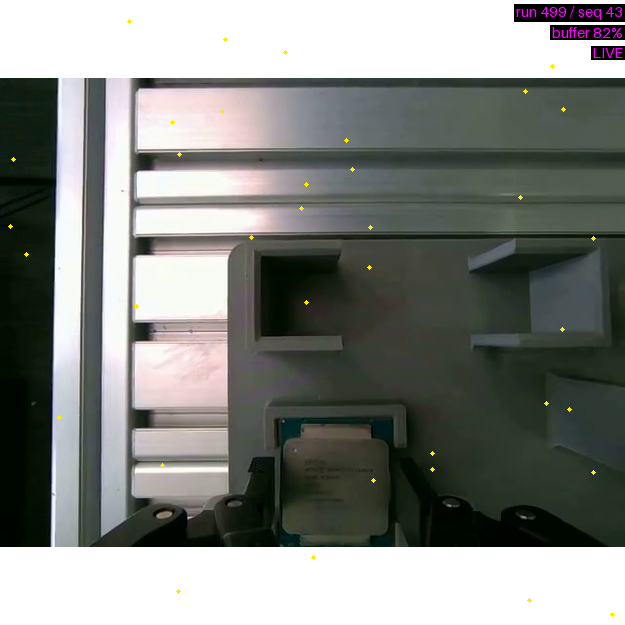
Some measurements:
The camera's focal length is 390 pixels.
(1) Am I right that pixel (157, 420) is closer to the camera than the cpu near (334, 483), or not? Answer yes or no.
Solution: No.
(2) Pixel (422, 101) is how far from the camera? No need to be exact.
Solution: 7 inches.
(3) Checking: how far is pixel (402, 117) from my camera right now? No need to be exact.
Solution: 7 inches.
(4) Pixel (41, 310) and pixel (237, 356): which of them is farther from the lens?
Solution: Pixel (41, 310).
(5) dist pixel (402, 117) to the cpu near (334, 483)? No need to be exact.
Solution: 7 inches.
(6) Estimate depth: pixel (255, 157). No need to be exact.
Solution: 7 inches.
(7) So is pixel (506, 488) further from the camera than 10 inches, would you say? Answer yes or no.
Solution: No.
